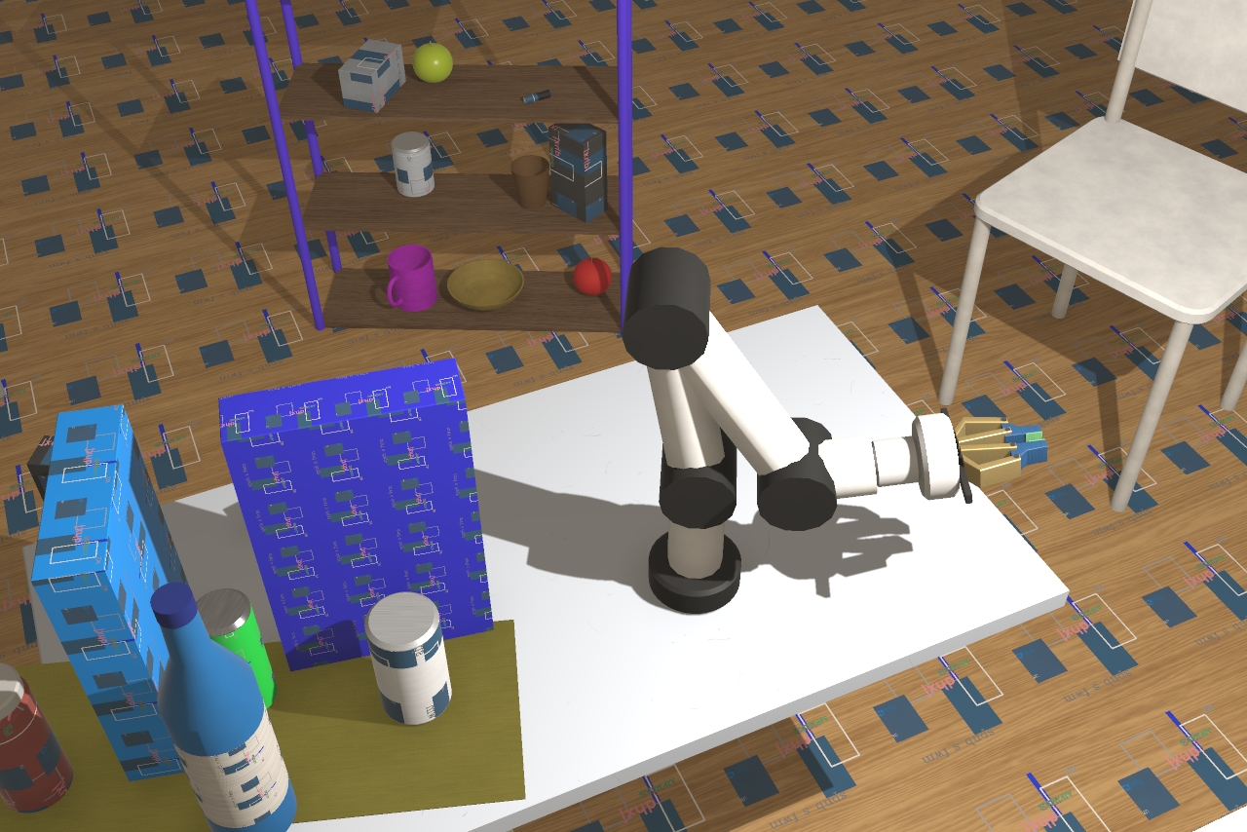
Guess how far the bottle at column 219, row 724 is from the lens. (in inches) A rough figure will do. Spell it out. forty-one inches
Compute the depth of the box at column 109, row 580 in camera coordinates. (in inches) A rough figure will do. Spell it out. forty-one inches
The can at column 408, row 657 — depth in inches? A rough figure will do. Spell it out. forty-six inches
Going by depth from the camera, is pixel column 557, row 431 the nearer one relative to pixel column 227, row 812? Yes or no? no
Pixel column 389, row 622 is how far from the camera in inches? A rough figure will do. Spell it out. forty-seven inches
Using depth, how far is pixel column 319, row 636 from the can at column 408, row 657 in inches? A rough figure will do. Spell it out. five inches
Estimate how far from the lens pixel column 668, row 716 is. (in inches) A rough figure will do. Spell it out. fifty inches
From where this photo was taken, how far away is pixel column 319, row 636 in inches? A rough figure will do. Spell it out. fifty inches
